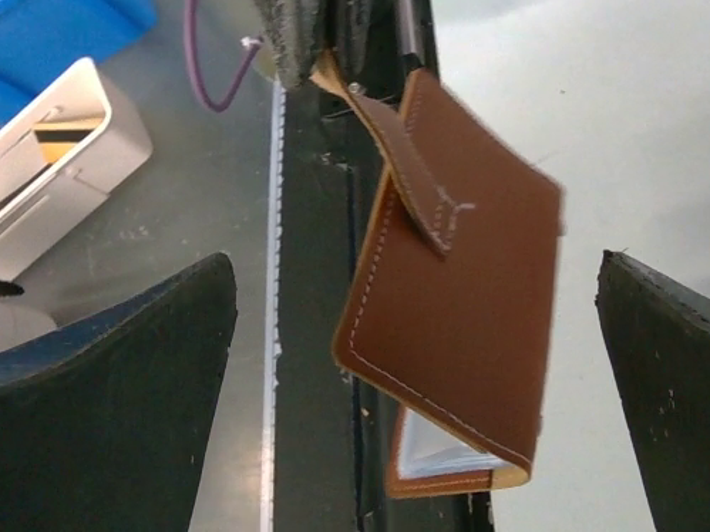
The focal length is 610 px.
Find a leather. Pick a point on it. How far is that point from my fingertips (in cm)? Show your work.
Where the fingertips would meet: at (415, 263), depth ≈ 14.9 cm
Leather: at (444, 329), depth ≈ 16.0 cm
Forward = object depth − fingertip depth = 16.0 − 14.9 = 1.1 cm
Right of the fingertips ≈ 0.8 cm
Down from the fingertips ≈ 1.8 cm
Straight-line distance = √(forward² + right² + down²) = √(1.1² + 0.8² + 1.8²) = 2.3 cm
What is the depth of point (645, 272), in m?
0.126
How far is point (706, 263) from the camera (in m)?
0.341
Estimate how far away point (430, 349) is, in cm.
15.4
